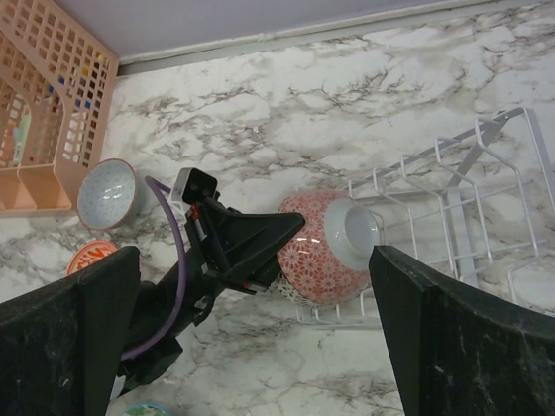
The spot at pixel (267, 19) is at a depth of 24.8 in.
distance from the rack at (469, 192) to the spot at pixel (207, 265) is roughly 13.2 in
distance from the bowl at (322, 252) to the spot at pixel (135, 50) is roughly 24.0 in
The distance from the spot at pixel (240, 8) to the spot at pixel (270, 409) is 23.2 in.
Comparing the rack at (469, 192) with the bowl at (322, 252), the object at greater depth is the rack.
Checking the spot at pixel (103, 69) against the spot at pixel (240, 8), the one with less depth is the spot at pixel (240, 8).
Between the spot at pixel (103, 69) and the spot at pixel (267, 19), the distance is 12.9 in.
